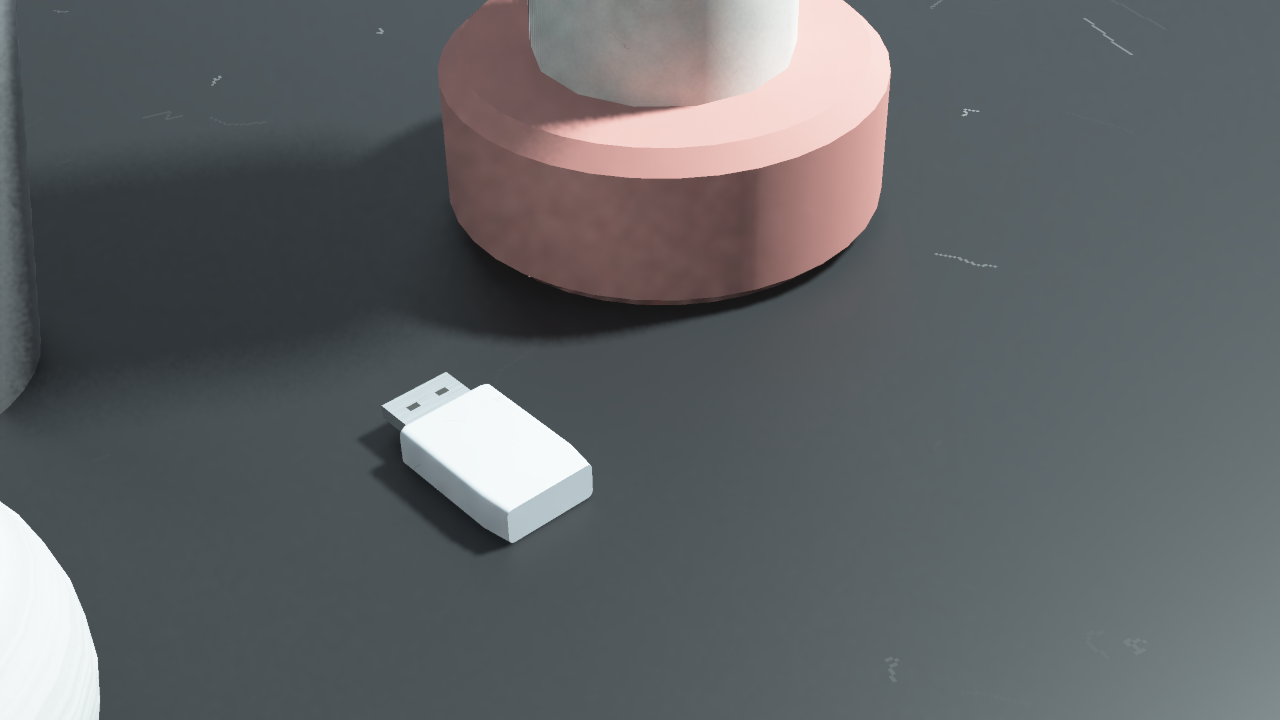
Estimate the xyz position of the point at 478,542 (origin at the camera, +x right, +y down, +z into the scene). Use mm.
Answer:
(-26, 30, 287)

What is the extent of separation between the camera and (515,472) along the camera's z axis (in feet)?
0.948

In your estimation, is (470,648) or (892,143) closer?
(470,648)

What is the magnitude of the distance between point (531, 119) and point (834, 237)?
6.3cm

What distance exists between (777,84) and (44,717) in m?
0.187

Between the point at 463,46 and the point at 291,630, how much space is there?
0.131m

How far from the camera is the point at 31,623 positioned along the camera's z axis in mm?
208

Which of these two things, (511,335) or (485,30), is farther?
(485,30)

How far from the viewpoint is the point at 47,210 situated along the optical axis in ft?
1.211

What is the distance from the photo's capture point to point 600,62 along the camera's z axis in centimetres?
32.7

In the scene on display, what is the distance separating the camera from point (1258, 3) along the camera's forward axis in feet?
1.434

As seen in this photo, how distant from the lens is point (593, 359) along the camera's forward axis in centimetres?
32.6

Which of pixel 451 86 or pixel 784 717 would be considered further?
pixel 451 86

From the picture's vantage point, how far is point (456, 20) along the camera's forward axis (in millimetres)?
436

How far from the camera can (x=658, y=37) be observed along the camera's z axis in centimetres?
32.1

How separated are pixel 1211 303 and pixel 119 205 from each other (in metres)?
0.223

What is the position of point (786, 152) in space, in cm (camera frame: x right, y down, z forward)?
(2.7, -3.8, 32.2)
